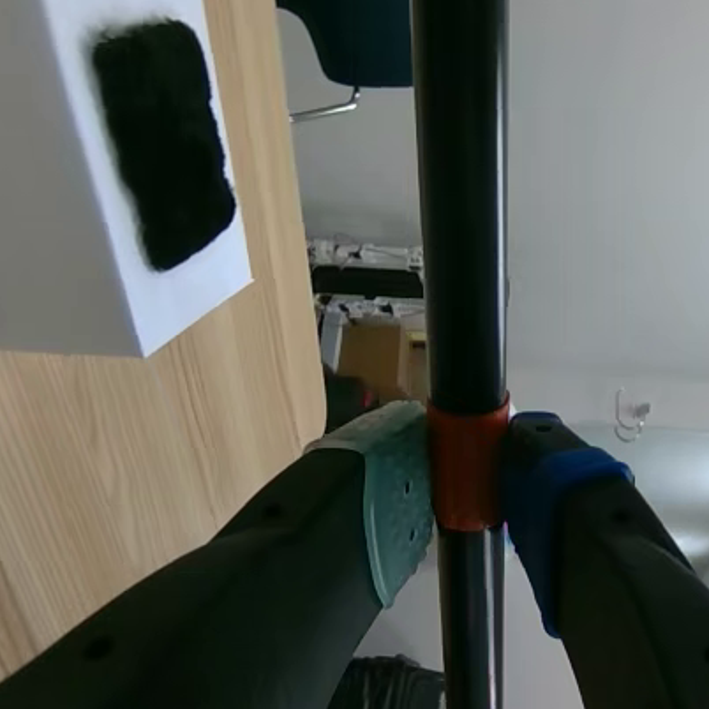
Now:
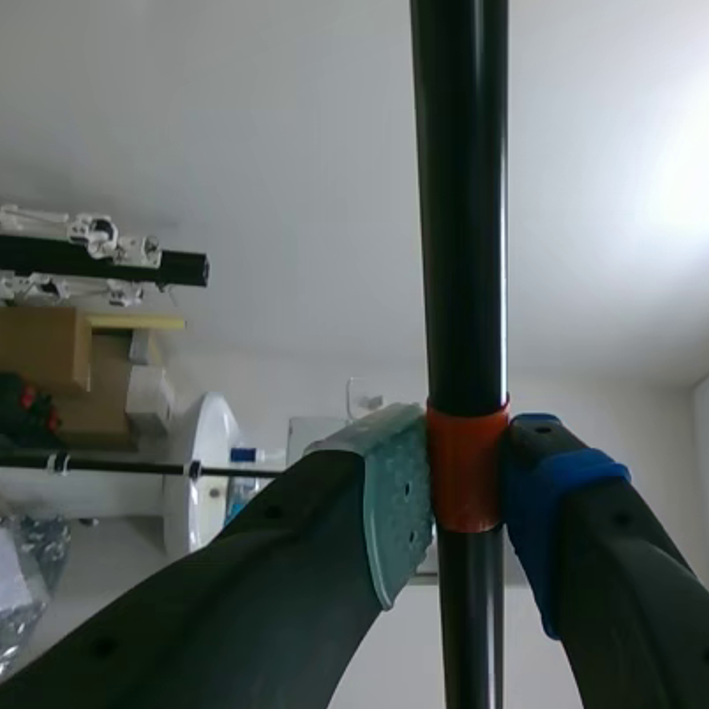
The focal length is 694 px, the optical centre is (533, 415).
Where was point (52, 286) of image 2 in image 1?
[389, 307]
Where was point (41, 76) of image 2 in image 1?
[399, 141]
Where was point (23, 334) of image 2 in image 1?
[362, 347]
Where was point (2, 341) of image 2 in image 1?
[348, 352]
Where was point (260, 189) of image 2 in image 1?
[554, 216]
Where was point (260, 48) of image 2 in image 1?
[565, 96]
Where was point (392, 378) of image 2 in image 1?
[659, 386]
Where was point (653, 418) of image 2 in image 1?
out of view
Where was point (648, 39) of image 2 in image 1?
out of view
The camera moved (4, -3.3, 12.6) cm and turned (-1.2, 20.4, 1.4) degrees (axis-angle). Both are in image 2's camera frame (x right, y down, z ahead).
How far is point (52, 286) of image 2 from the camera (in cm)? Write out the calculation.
In image 1: (389, 307)
Lens distortion: too large to triangulate
Depth by eye ~ 170.6 cm
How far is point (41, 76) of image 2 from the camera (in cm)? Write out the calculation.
In image 1: (399, 141)
Lens distortion: too large to triangulate
Depth by eye ~ 126.8 cm
